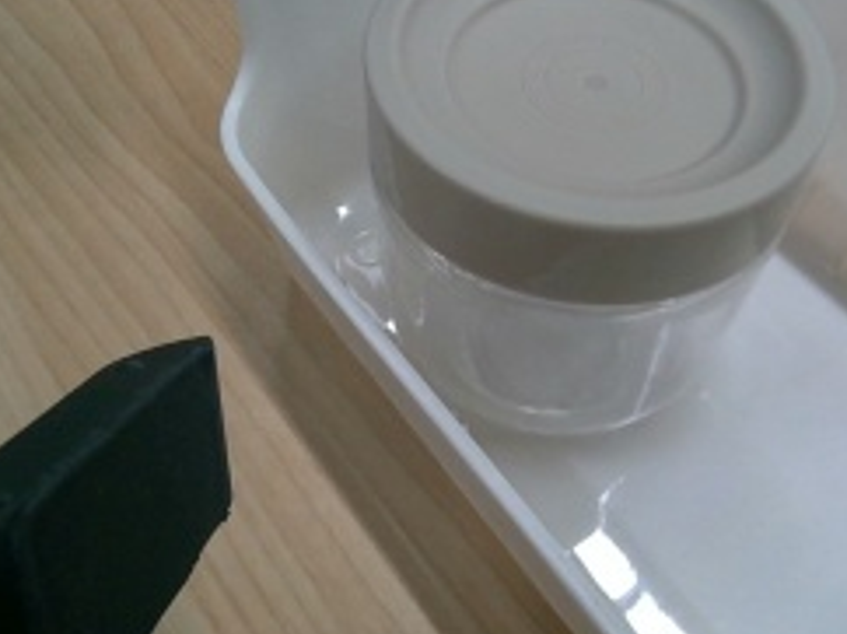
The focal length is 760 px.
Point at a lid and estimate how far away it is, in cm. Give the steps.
Pixel: (600, 75)
Endpoints: (372, 115), (831, 115)
Size in the image = 831 - 372 = 459 px
Physical size ~ 7.2 cm
Distance from the camera = focal length * physical size / size in the image = 760 * 7.2 / 459 = 11.9 cm
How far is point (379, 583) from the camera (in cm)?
16.7
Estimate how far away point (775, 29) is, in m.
0.13
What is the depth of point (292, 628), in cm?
16.1
